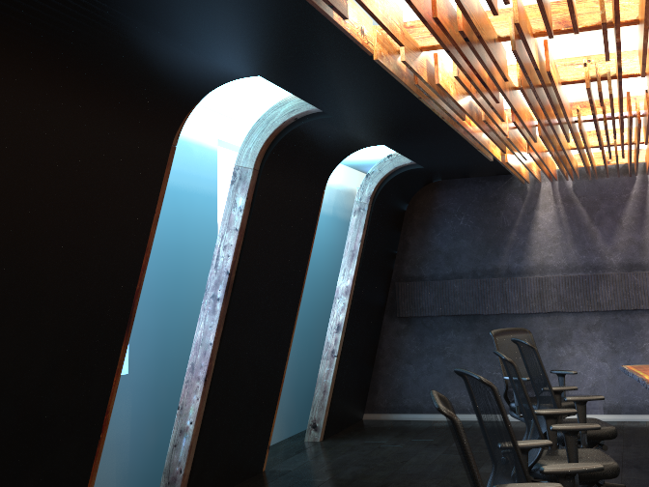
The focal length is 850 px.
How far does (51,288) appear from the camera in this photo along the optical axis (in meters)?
4.85

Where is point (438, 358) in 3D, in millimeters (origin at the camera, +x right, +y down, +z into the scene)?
(1488, 1468, 11380)

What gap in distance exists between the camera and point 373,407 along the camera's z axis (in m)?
11.6

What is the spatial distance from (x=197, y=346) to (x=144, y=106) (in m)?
2.48

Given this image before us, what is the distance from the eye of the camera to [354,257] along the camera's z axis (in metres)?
10.1

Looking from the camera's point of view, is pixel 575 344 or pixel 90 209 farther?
pixel 575 344

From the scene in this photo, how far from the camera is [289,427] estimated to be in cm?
1055

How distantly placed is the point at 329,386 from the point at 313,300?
1660 millimetres

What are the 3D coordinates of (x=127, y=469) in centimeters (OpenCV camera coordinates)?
(-158, 178, 729)

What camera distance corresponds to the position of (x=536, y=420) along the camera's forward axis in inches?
210

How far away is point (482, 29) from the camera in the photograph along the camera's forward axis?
434cm

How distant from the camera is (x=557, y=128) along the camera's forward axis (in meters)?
7.53

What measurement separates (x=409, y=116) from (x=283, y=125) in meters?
1.05

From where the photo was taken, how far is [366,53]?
5004 mm

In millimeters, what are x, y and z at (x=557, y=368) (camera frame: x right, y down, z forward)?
(2899, 1527, 10876)

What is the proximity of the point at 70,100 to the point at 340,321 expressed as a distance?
5996 mm

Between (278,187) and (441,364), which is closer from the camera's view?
(278,187)

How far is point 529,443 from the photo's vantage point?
4744mm

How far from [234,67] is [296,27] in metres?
0.87

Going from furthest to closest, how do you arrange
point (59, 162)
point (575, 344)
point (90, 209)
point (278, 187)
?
point (575, 344) → point (278, 187) → point (90, 209) → point (59, 162)

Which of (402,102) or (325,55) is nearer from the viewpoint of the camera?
(325,55)

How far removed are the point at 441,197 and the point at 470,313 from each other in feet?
5.08

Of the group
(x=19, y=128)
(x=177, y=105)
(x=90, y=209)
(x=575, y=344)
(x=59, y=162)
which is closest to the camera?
(x=19, y=128)
